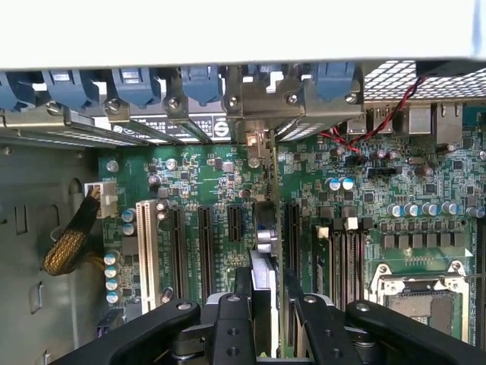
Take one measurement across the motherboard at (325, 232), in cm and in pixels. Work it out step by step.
Actual span ≈ 27.6 cm
Edges: (103, 232), (479, 232)
Span in pixels = 479 − 103 = 376 px
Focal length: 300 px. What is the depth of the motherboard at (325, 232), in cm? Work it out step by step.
Depth = focal length × actual span ÷ span in pixels = 300 × 27.6 ÷ 376 = 22.0 cm
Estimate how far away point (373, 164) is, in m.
0.212
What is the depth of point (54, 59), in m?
0.059
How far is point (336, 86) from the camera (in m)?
0.092
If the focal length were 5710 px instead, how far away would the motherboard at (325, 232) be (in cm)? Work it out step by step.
Depth = focal length × actual span ÷ span in pixels = 5710 × 27.6 ÷ 376 = 419.1 cm
